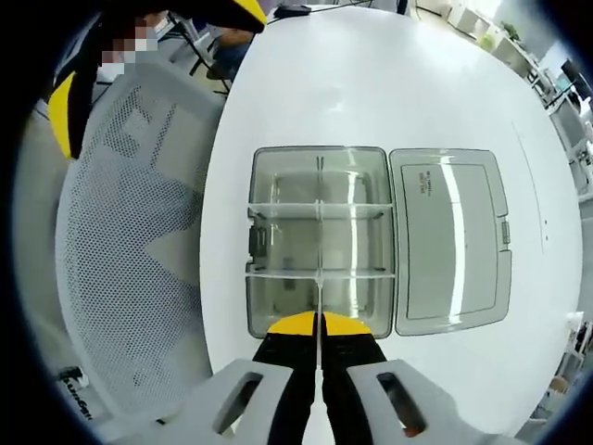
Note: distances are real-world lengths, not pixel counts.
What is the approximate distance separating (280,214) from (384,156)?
10.8 cm

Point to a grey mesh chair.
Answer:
(120, 250)

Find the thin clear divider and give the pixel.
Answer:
[319,250]

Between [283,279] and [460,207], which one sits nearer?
[460,207]

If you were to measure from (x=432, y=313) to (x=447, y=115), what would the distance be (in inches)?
11.05

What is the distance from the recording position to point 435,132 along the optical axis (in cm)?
20.8

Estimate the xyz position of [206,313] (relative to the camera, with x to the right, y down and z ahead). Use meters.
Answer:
(-0.123, 0.102, 0.185)

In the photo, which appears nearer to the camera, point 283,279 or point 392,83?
point 283,279

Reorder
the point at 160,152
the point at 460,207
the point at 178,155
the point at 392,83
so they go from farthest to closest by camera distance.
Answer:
the point at 392,83
the point at 178,155
the point at 160,152
the point at 460,207

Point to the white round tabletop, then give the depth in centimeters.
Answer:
(306,83), 22.8 centimeters

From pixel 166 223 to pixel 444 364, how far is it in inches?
15.41

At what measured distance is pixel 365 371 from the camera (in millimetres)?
52

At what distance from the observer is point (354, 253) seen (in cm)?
18.8

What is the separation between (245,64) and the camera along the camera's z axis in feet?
0.809

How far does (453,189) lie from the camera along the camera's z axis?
14.2 centimetres

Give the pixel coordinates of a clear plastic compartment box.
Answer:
(278, 176)

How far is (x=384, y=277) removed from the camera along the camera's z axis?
0.450 feet

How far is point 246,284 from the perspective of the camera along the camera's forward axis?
0.464ft

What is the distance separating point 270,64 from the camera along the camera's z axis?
0.241 meters

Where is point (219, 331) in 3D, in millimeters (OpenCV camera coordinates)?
(-107, 121, 182)

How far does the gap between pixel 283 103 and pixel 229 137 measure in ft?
0.278
